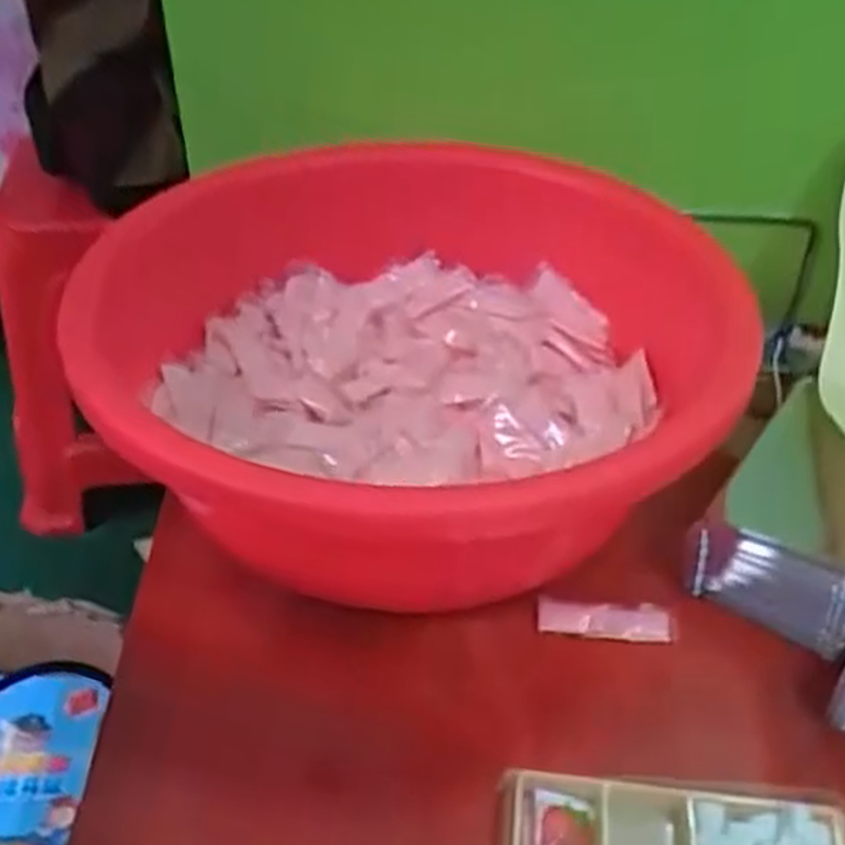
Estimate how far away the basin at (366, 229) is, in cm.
50.0
